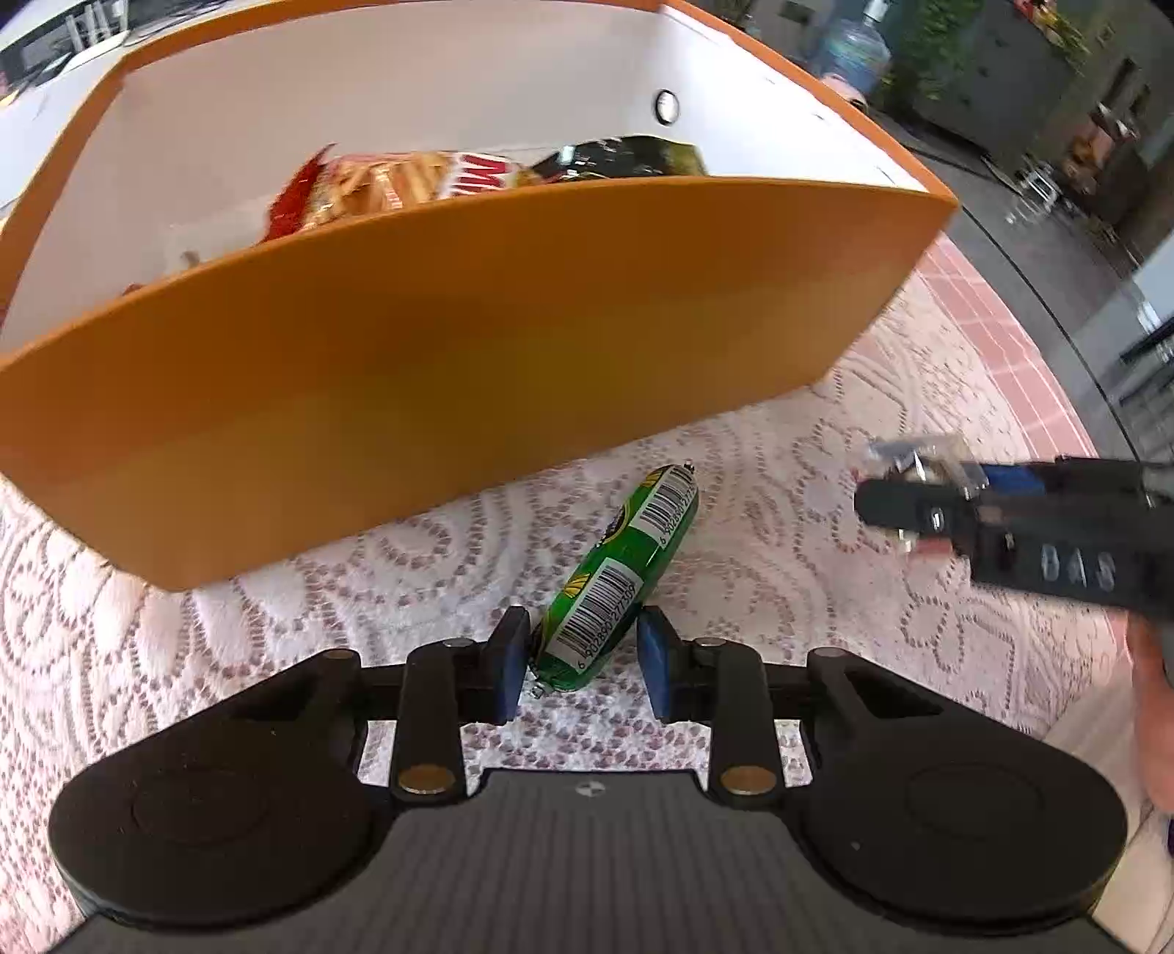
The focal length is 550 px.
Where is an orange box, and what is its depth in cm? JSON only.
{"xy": [478, 368], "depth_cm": 12.3}
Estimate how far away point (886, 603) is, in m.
0.20
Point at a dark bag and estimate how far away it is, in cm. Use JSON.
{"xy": [624, 158], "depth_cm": 15.3}
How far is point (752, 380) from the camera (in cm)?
20.4
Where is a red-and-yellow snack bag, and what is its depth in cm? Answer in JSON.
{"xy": [382, 184], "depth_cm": 12.5}
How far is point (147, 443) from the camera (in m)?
0.09
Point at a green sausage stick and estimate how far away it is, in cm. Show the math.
Location: (624, 573)
Opposite edges: (584, 555), (647, 600)
Span in pixels = sqrt((647 - 584)**2 + (600 - 555)**2) = 77 px
Real span ~ 2.3 cm
Distance from the camera = focal length * real span / span in pixels = 550 * 2.3 / 77 = 16.4 cm
